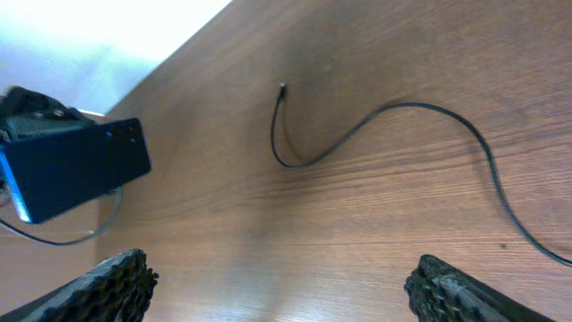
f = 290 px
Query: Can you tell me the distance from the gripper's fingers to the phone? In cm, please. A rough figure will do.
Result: I estimate 29 cm.
